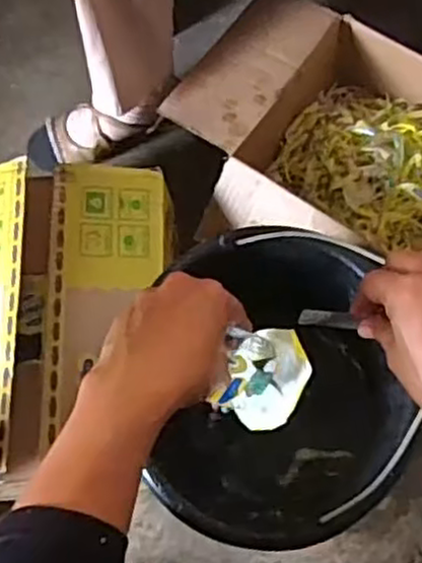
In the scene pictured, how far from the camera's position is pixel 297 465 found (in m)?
0.782

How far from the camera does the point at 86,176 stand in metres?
0.798

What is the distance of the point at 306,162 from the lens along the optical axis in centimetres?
90.4

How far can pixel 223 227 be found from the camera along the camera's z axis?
2.796 ft

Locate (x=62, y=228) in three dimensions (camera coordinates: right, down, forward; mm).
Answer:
(-155, -56, 784)

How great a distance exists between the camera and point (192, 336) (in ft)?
1.379

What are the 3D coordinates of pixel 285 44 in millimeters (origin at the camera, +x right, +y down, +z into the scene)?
(88, -281, 849)

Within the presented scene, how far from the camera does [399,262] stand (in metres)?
0.449

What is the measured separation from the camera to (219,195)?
837 mm

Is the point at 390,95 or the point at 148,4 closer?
the point at 148,4

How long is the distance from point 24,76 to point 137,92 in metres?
0.267

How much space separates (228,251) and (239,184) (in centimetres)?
16.4

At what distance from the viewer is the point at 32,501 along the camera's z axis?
1.188 ft

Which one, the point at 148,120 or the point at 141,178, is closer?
the point at 141,178

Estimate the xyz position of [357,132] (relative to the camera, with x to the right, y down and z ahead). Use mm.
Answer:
(181, -185, 884)

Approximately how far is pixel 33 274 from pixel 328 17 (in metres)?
0.451

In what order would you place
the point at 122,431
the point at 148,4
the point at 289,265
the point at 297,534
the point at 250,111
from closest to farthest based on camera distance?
the point at 122,431, the point at 297,534, the point at 289,265, the point at 148,4, the point at 250,111

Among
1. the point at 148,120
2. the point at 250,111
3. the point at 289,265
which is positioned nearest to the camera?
the point at 289,265

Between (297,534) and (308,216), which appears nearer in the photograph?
(297,534)

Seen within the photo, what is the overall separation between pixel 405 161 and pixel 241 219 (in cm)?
21.4

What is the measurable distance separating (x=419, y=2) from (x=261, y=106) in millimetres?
414

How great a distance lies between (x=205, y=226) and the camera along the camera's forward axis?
865mm

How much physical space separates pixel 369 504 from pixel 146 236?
36.9 cm
